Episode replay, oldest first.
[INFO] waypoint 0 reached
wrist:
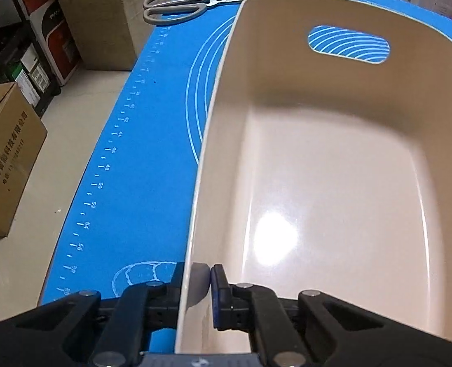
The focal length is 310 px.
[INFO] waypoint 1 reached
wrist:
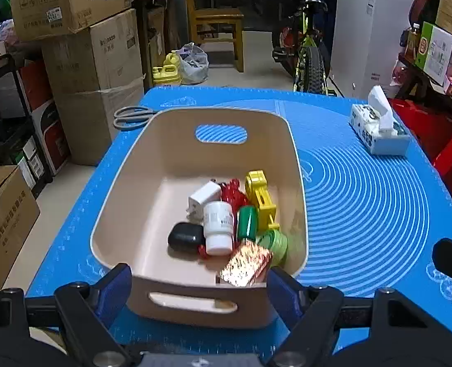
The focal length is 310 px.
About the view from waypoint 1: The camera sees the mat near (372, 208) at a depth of 0.47 m.
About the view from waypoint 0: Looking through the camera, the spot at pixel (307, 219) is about 0.25 m away.
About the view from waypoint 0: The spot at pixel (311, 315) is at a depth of 0.08 m.
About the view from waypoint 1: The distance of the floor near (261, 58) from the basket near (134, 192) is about 2.37 m.
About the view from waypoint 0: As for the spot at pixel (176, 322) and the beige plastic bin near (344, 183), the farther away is the beige plastic bin near (344, 183).
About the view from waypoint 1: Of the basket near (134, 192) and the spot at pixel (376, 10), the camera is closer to the basket near (134, 192).
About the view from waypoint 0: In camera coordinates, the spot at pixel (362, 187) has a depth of 0.26 m.
